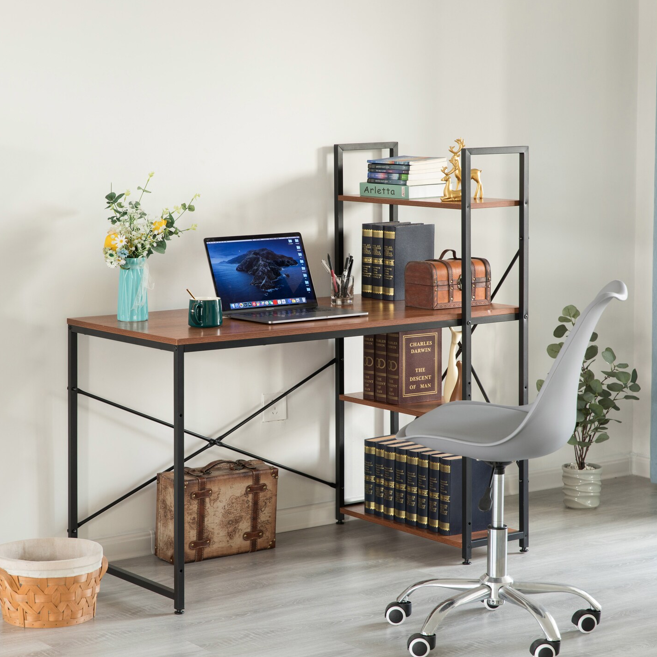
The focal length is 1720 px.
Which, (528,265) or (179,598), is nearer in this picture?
(179,598)

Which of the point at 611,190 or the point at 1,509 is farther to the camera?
the point at 611,190

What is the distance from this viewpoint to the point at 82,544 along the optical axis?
4.90 metres

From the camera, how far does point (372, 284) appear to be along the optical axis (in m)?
5.95

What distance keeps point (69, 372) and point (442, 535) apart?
1.34 meters

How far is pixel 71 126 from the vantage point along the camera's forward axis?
517 cm

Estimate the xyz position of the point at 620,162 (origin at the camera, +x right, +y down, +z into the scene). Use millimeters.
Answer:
(1239, -705, 7280)

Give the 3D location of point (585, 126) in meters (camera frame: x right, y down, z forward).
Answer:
(1.06, -0.83, 7.05)

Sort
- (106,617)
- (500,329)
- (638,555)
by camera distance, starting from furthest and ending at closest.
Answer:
(500,329) > (638,555) > (106,617)

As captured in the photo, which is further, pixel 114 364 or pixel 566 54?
pixel 566 54

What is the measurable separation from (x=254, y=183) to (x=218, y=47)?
483 millimetres

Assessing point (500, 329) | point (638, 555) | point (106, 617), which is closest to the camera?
point (106, 617)

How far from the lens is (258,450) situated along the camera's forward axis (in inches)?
235

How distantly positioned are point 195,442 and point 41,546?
964 millimetres

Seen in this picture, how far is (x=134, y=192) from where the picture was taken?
5.38 meters

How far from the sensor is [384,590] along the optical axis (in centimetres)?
505

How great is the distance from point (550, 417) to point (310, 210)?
2.11m

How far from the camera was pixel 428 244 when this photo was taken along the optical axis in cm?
596

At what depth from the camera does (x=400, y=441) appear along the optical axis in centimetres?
605

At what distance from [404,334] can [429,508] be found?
58 centimetres

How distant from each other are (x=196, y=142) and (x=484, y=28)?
58.4 inches

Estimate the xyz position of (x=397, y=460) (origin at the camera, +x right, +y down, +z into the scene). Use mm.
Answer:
(234, 450, 5848)

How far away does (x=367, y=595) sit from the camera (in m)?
4.98
